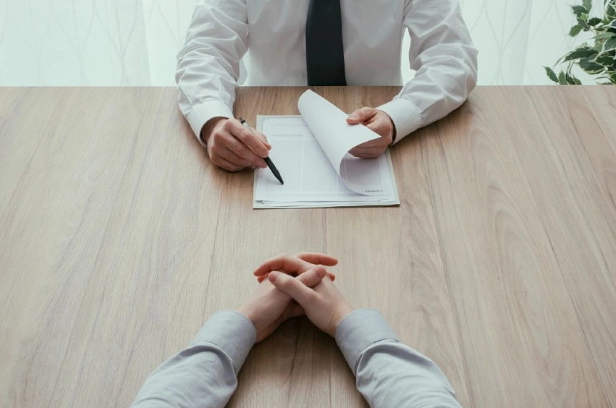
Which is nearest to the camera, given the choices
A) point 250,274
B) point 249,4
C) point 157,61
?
point 250,274

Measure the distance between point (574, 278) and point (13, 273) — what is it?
93cm

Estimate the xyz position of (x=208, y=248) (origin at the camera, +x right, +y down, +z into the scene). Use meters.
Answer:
(-0.17, 0.08, 1.10)

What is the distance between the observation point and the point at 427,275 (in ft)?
3.45

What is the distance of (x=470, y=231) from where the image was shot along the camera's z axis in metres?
1.13

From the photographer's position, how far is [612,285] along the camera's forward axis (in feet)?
3.40

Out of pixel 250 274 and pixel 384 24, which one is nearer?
pixel 250 274

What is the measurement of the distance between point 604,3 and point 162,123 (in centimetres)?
150

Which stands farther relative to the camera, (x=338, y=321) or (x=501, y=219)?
(x=501, y=219)

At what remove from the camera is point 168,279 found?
1.05m

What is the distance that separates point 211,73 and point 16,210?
1.66ft

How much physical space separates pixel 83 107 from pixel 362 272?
0.77 m

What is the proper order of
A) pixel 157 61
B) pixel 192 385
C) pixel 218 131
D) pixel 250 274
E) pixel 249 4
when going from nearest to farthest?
pixel 192 385, pixel 250 274, pixel 218 131, pixel 249 4, pixel 157 61

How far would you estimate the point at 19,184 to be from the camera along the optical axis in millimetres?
1241

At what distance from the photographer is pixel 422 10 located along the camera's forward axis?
1.52m

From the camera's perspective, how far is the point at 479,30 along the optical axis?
7.65 ft

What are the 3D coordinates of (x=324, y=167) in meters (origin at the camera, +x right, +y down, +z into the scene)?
(0.03, -0.07, 1.27)

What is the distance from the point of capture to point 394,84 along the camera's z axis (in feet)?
5.61

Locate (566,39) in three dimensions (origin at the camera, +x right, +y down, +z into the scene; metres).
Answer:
(0.95, -0.61, 2.36)

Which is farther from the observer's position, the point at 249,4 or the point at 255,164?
the point at 249,4

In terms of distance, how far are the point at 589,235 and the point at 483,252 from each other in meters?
0.20

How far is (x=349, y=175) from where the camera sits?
4.13 feet

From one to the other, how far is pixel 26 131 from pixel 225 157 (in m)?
0.46
